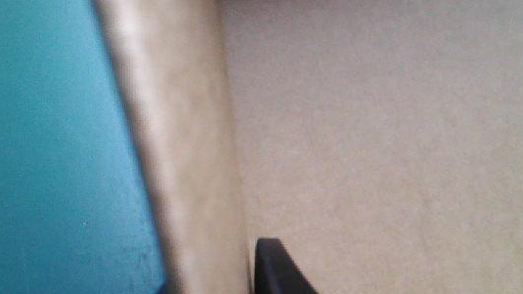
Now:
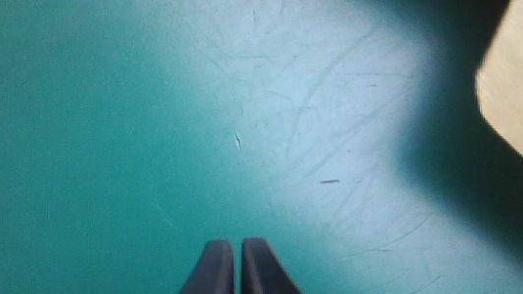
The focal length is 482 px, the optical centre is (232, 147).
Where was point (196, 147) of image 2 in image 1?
out of view
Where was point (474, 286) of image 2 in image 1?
out of view
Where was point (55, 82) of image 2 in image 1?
out of view
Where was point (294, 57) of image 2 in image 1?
out of view
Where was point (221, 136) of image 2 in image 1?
out of view
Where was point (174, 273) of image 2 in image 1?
out of view
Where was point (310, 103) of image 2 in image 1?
out of view
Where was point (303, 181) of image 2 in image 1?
out of view
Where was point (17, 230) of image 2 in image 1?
out of view
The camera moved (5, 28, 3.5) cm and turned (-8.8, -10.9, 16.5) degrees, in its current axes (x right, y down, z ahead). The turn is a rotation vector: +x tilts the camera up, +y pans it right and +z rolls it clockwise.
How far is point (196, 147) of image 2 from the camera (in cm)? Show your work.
Same point in image 1: out of view, so can't triangulate
Depth by eye: about 25.8 cm
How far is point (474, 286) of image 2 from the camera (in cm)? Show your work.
Same point in image 1: out of view, so can't triangulate
Depth by eye: about 22.6 cm
